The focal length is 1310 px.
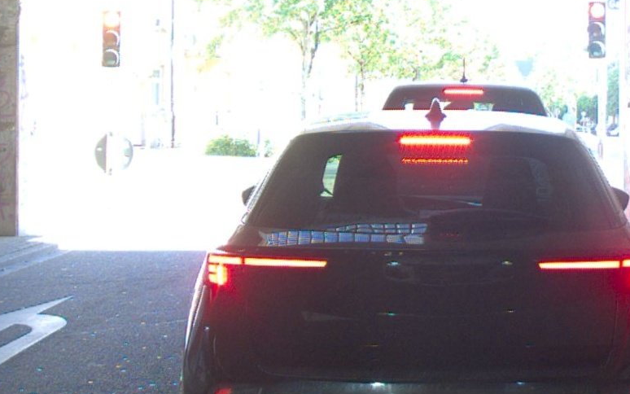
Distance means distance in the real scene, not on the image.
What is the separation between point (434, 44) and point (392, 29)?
51.9ft

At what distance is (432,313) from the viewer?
4.25 m

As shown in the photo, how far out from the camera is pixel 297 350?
4407 millimetres

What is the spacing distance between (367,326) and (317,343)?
0.17 metres

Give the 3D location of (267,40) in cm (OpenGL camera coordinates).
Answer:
(-223, 704, -6231)

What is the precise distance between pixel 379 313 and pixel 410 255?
223 mm

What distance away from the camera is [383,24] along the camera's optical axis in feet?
197

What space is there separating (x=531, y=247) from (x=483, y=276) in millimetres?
214

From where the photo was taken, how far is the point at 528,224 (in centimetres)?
437

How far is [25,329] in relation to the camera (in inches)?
381

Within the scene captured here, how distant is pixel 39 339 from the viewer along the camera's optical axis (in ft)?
30.6

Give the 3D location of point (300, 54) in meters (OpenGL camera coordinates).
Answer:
(-0.74, 7.06, -68.72)

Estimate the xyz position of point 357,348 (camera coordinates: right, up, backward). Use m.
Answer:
(0.14, -0.47, -4.34)

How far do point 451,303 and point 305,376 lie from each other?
0.52m

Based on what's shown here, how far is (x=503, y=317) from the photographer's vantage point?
167 inches

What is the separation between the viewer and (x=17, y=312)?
1060cm

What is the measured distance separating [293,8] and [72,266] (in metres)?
41.0

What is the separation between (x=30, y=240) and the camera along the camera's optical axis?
15599mm
